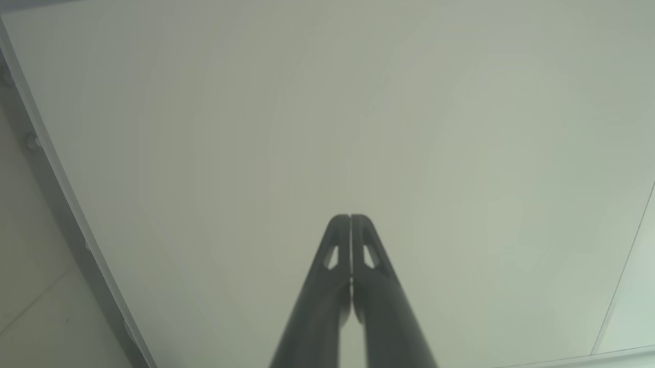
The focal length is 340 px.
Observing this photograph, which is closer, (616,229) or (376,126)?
(376,126)

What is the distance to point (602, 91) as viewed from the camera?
57.3 centimetres

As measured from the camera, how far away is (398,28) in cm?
54.1

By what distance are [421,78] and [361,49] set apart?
0.374 feet

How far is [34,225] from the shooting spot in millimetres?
653

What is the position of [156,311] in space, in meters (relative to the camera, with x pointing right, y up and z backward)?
(-0.388, -0.292, -0.772)

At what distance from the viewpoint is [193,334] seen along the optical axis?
80.4 cm

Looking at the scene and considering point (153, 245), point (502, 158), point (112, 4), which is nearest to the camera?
point (112, 4)

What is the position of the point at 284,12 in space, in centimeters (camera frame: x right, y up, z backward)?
(-6.5, 26.4, -53.4)

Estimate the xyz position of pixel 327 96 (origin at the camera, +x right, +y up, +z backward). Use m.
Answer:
(0.001, 0.149, -0.584)

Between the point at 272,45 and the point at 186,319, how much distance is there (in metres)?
0.630

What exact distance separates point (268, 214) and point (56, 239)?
0.436 meters

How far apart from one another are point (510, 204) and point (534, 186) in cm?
5.9

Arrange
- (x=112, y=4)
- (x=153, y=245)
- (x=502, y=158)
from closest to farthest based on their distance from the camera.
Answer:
1. (x=112, y=4)
2. (x=502, y=158)
3. (x=153, y=245)

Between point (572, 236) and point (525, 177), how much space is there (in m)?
0.202

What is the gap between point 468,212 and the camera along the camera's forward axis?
0.673m

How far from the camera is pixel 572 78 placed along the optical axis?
22.29 inches

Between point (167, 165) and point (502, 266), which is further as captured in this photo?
point (502, 266)

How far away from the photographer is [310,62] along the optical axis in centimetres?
56.3

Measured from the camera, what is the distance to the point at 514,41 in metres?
0.545

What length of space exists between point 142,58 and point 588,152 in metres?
0.824

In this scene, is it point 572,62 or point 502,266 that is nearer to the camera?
point 572,62

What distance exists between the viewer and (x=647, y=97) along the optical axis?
1.885 ft
